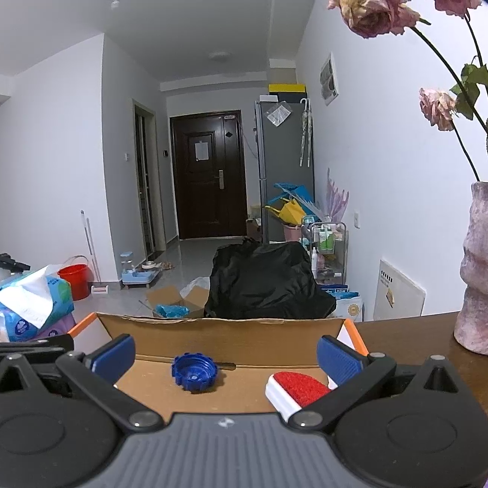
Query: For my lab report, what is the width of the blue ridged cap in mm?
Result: 54 millimeters
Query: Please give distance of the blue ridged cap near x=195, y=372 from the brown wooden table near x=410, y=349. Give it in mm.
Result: 297 millimeters
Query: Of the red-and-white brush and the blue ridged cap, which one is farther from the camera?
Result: The blue ridged cap
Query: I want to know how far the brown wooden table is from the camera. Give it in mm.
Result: 323 millimeters
